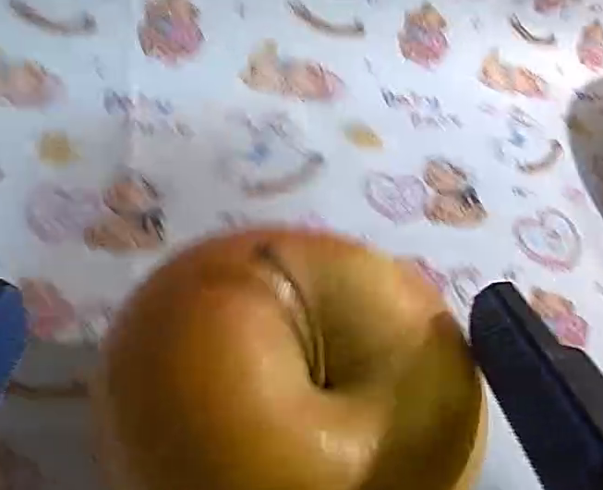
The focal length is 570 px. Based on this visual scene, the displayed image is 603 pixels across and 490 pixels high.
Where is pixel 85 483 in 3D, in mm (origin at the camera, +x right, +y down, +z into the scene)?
(-59, 72, 145)

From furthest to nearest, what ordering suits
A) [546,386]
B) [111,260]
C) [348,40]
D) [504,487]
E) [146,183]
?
[348,40], [146,183], [111,260], [504,487], [546,386]

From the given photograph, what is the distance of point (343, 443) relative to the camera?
3.81 inches

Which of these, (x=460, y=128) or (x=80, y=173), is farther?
(x=460, y=128)

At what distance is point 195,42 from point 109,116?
0.182 ft

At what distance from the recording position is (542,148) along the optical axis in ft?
0.883

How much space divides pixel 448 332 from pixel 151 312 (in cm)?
6.1

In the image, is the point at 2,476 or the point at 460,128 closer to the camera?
the point at 2,476

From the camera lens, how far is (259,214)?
21.4cm

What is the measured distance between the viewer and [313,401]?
0.101 metres

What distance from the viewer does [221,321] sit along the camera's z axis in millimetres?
102

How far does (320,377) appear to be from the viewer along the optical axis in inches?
4.37

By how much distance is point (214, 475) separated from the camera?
0.298 ft

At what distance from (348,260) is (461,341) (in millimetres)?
32

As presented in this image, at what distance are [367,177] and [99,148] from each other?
0.367ft

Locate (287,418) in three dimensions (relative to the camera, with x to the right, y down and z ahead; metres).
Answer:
(-0.002, 0.030, 0.096)

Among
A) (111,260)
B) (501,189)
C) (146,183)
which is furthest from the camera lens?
(501,189)

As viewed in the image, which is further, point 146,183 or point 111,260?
point 146,183

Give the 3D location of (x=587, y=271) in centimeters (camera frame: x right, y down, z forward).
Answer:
(12.4, 1.7, 22.6)

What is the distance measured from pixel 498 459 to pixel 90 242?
15.9 cm

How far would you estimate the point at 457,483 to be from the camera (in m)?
0.104

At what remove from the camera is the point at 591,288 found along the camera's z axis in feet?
0.722
